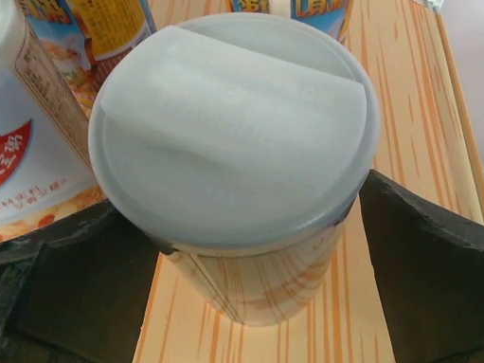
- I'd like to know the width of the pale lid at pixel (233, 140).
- I'd put it at 7.2cm.
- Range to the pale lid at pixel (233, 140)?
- The depth is 8.9cm.
